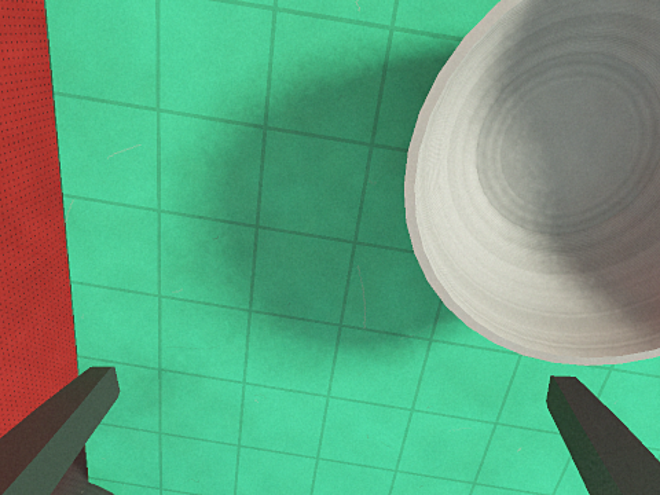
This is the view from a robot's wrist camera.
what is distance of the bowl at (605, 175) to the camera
178 mm

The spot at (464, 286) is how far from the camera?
164 mm

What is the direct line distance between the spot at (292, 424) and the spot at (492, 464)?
102 mm

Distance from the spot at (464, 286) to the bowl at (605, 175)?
70 mm

